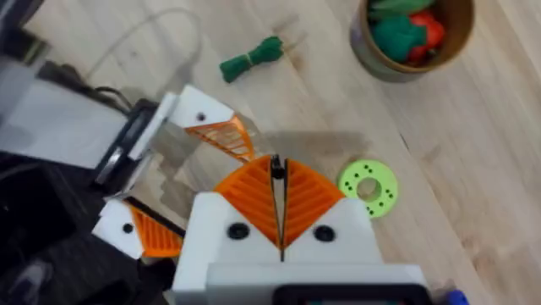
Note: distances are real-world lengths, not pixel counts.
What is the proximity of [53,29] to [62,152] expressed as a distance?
329mm

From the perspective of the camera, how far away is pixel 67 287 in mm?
1409

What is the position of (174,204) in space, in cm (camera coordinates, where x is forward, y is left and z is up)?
(48.0, 15.5, -8.8)

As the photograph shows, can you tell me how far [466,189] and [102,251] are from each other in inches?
57.69

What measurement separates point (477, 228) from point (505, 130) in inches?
6.20

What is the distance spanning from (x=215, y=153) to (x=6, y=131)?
285 mm

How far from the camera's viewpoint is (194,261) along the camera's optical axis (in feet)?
0.40

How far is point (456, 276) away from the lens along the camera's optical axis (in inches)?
19.23

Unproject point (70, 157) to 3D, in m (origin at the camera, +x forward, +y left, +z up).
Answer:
(0.253, 0.167, -0.008)

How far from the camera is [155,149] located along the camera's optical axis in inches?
18.74

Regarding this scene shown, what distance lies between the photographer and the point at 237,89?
0.47 metres

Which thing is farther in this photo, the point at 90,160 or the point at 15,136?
the point at 90,160

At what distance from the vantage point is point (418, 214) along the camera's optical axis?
483 millimetres

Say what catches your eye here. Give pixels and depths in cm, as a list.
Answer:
- small green vegetable [252,58]: 44.7 cm

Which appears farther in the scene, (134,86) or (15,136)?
(134,86)

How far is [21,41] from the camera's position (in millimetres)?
177

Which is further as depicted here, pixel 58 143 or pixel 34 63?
pixel 58 143

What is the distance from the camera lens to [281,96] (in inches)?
18.61
